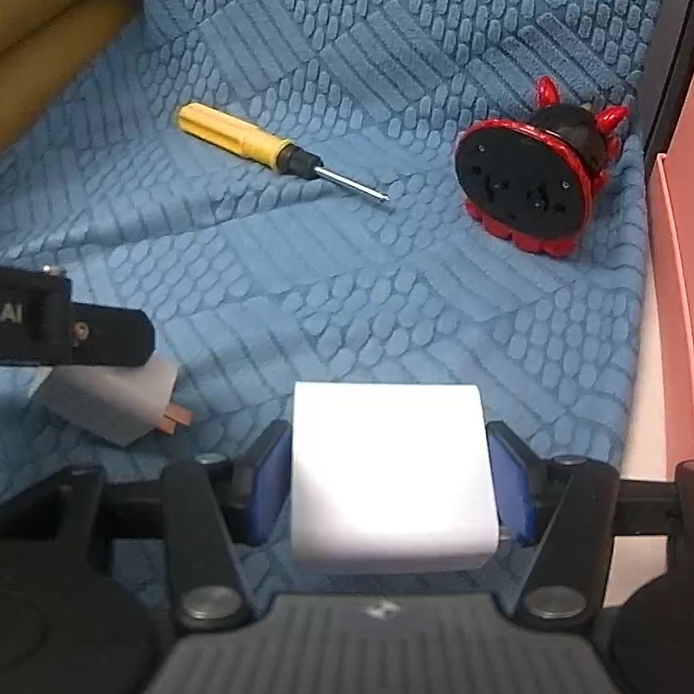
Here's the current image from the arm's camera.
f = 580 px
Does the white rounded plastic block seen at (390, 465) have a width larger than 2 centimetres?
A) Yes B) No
A
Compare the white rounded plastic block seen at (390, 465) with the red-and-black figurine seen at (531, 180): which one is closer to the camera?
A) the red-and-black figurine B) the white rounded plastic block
B
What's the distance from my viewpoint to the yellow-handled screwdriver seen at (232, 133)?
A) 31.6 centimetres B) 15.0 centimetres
A
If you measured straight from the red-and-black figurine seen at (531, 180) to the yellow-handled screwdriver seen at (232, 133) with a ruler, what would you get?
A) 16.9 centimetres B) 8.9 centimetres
A
